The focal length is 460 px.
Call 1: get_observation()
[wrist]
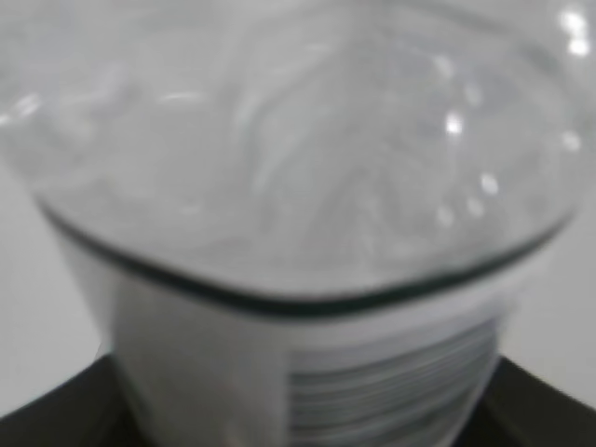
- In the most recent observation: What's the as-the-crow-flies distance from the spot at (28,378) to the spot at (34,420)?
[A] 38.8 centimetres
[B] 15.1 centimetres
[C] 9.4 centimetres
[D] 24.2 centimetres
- A
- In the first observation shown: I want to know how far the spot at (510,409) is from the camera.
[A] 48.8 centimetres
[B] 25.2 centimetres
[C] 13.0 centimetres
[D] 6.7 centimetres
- D
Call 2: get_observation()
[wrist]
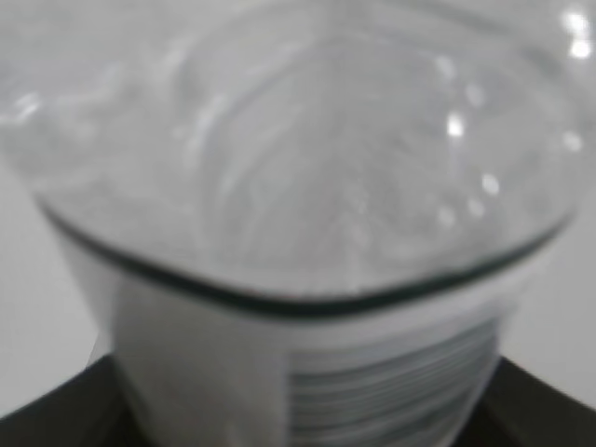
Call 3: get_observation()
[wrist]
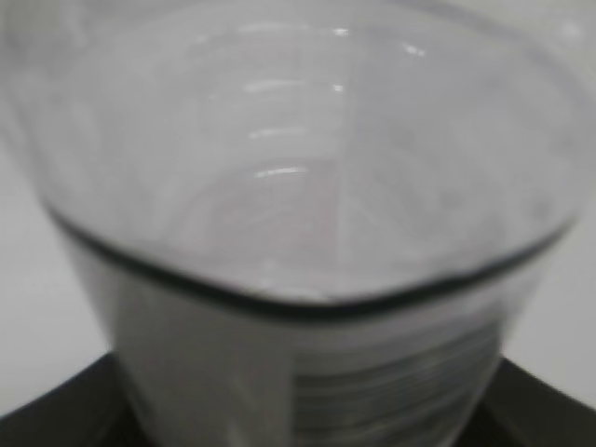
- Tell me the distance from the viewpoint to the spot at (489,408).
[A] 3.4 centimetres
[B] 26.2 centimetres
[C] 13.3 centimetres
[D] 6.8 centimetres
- D
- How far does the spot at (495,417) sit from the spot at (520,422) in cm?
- 0.3 centimetres
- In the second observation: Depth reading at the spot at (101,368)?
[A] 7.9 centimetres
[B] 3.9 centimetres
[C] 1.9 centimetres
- A
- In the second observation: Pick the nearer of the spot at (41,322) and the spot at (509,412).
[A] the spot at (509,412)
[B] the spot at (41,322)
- A
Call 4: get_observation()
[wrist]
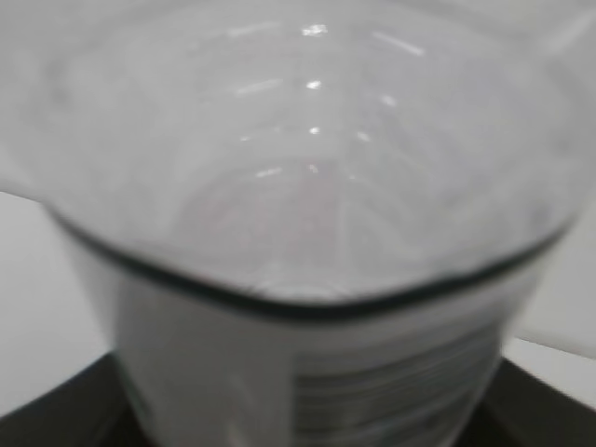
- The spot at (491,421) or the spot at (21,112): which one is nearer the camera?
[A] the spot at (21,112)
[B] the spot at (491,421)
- B
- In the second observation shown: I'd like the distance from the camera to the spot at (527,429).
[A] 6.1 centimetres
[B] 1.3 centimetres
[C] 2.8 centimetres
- A
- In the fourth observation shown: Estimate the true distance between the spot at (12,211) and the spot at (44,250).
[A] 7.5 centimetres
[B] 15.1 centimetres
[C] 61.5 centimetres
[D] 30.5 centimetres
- A
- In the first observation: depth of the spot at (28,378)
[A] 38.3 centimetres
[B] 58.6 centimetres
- A
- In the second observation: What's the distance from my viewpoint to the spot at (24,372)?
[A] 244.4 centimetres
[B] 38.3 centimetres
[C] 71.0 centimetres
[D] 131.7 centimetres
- B
